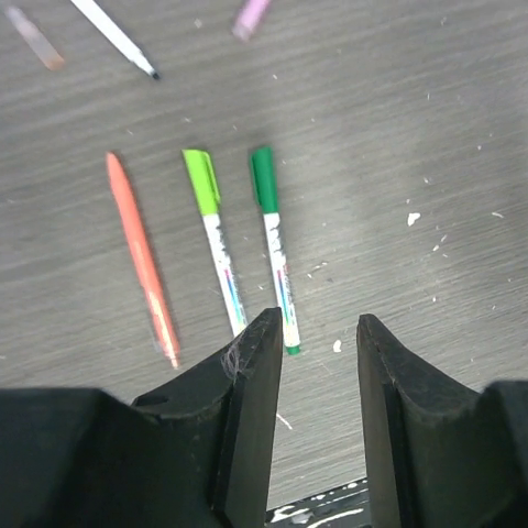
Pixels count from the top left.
The forward offset of the light green pen at x=197, y=160 from the gripper's fingertips along the approach axis is 13.5 cm.
The lateral shift required before the jaws line up with the light green pen at x=197, y=160 is 7.4 cm left.
To reach the pink pen at x=244, y=26, the hand has to go left.
The side offset from the fingertips to the white pen at x=146, y=66 works out to 10.2 cm left.
For the fingertips to be even with the white pen at x=146, y=66, the arm must advance 17.0 cm.
